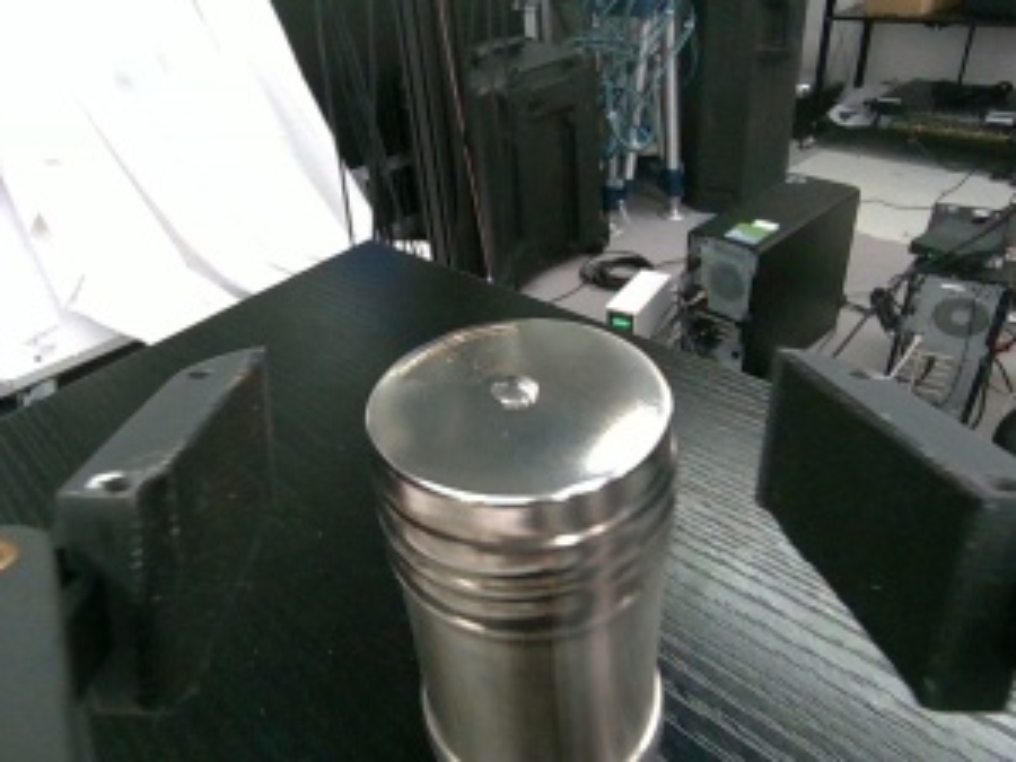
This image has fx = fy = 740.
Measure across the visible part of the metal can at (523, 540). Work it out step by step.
Actual span: about 3.7 cm
Opposite edges: (387, 540), (668, 540)
Span in the image = 668 - 387 = 281 px
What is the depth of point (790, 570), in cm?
16.5
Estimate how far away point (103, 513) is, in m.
0.064
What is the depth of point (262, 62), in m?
1.724
